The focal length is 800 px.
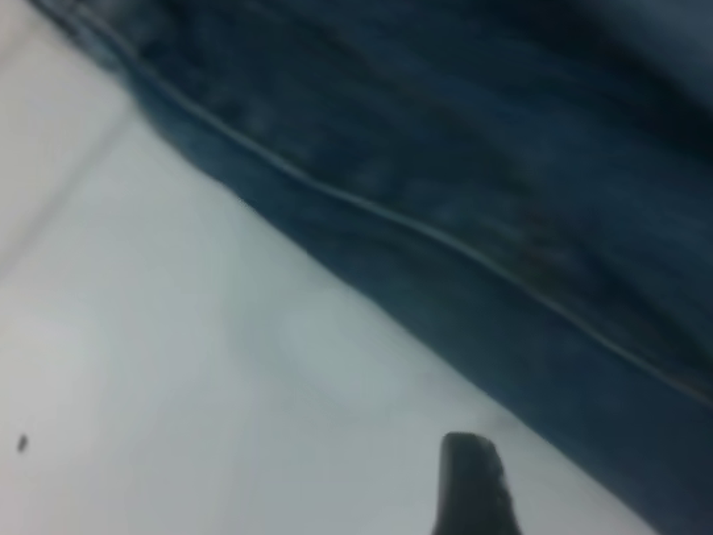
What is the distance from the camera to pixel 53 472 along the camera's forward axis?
0.235 meters

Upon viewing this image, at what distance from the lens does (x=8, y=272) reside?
0.254 meters

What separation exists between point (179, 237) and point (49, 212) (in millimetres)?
46

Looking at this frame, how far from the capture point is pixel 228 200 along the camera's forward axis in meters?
0.245

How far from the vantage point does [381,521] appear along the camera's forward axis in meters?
0.217

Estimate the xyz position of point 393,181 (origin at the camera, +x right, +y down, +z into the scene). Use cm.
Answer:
(1.0, -2.4, 22.5)

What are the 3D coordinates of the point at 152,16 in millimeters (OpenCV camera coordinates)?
(-63, -77, 248)

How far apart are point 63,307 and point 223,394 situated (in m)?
0.060

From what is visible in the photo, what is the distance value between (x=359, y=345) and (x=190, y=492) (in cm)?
6.2

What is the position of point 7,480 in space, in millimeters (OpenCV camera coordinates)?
(-104, 63, 237)

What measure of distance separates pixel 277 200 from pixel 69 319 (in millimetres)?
75

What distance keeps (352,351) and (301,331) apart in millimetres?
16

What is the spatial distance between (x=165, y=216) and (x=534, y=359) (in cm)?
11.8

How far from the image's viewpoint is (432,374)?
0.737ft

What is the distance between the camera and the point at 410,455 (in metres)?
0.220

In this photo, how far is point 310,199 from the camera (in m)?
0.232

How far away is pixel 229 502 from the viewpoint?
0.221 meters

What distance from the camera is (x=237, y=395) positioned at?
22.8 cm
